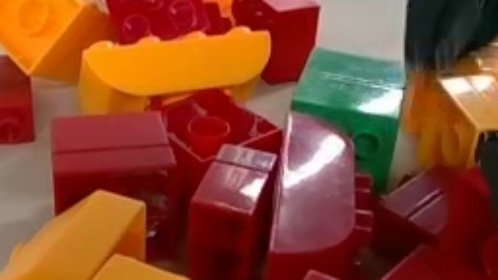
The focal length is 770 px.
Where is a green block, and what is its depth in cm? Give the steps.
Position in the image: (355, 92)
Endpoints: (292, 108), (398, 127)
Apparent size = √((398 − 292)² + (127 − 108)²) = 108 px
Actual size ≈ 3.1 cm
Distance from the camera = focal length × actual size / apparent size = 770 × 3.1 / 108 = 22.1 cm
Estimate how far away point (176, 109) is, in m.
0.238
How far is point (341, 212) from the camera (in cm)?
18.1
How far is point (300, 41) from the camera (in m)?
0.297
